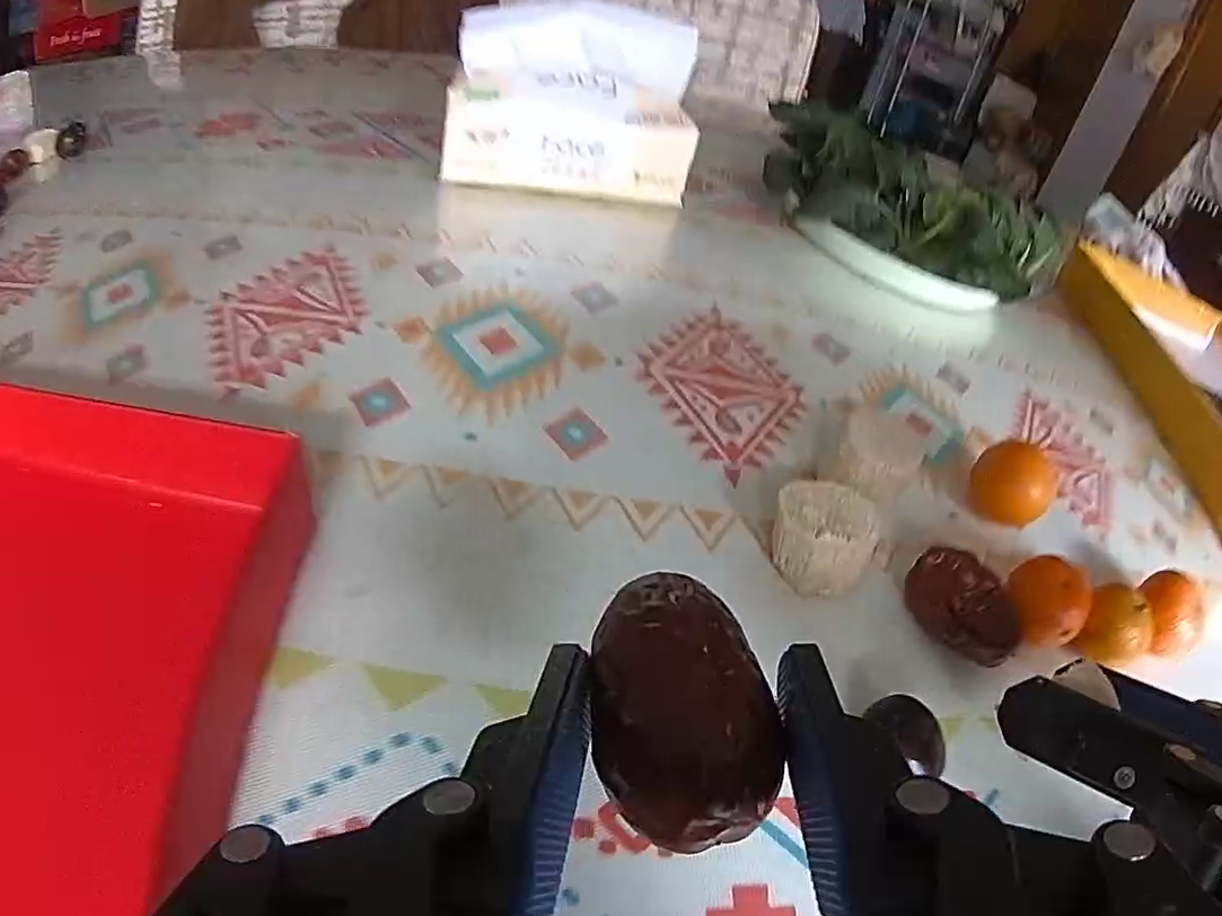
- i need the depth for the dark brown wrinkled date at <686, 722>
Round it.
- Roughly 10 centimetres
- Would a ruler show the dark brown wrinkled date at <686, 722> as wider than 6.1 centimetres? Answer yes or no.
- No
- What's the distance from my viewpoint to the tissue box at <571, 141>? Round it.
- Roughly 34 centimetres
